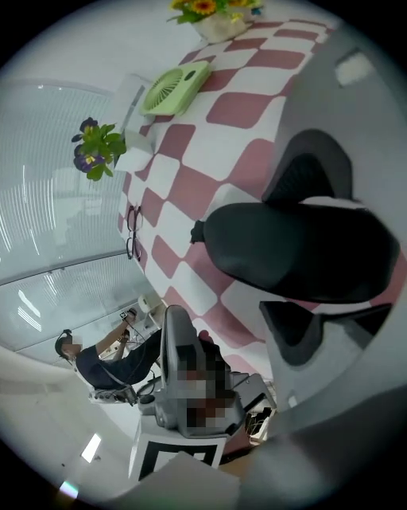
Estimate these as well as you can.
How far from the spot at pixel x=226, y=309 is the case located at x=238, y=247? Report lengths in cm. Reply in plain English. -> The actual distance between the case located at x=238, y=247 and the spot at pixel x=226, y=309 is close to 10.4cm.
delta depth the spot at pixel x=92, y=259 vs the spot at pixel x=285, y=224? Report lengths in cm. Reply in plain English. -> The difference in camera distance, the spot at pixel x=92, y=259 minus the spot at pixel x=285, y=224, is 65.8cm.
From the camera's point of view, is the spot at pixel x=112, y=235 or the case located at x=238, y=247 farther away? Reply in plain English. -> Seen from the camera, of the case located at x=238, y=247 and the spot at pixel x=112, y=235 the further one is the spot at pixel x=112, y=235.
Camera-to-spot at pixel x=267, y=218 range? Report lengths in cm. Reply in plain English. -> The depth of the spot at pixel x=267, y=218 is 9.4cm.
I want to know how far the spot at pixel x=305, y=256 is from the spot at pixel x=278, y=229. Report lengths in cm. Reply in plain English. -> The Euclidean distance from the spot at pixel x=305, y=256 to the spot at pixel x=278, y=229 measures 3.1cm.
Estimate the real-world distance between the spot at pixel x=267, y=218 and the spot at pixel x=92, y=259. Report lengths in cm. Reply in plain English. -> The segment joining the spot at pixel x=267, y=218 and the spot at pixel x=92, y=259 has a length of 113.5cm.
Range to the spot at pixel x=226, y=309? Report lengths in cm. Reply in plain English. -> The spot at pixel x=226, y=309 appears at a camera distance of 16.4cm.
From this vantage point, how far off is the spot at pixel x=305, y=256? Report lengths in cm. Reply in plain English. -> The spot at pixel x=305, y=256 lies at roughly 7.8cm from the camera.
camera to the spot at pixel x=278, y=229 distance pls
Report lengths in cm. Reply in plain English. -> The camera sees the spot at pixel x=278, y=229 at a depth of 8.8cm.
